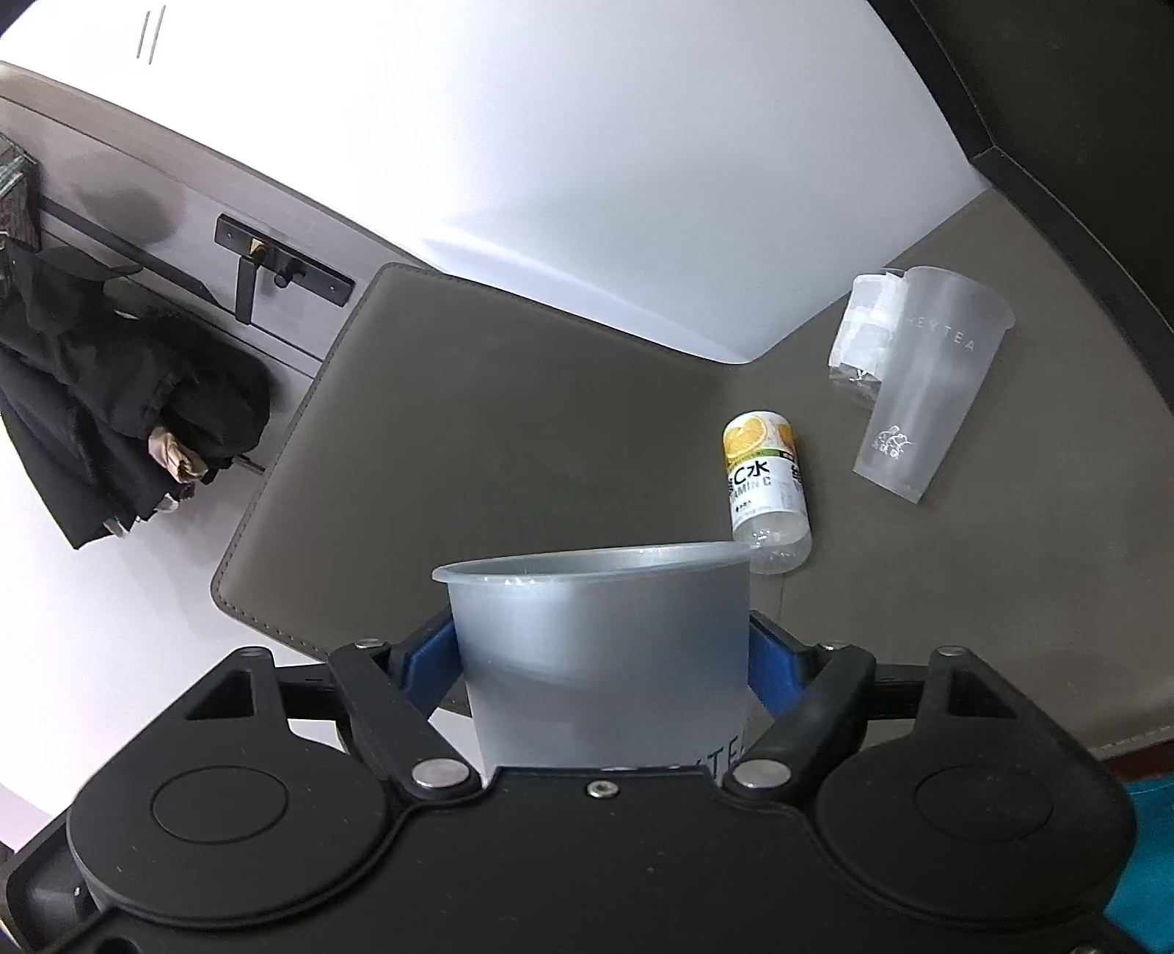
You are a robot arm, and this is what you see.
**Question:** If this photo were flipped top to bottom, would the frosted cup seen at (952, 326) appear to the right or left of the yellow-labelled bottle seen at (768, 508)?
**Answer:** right

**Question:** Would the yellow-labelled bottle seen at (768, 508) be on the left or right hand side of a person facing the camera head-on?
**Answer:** left

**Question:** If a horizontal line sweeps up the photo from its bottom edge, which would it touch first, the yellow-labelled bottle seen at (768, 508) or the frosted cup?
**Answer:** the yellow-labelled bottle

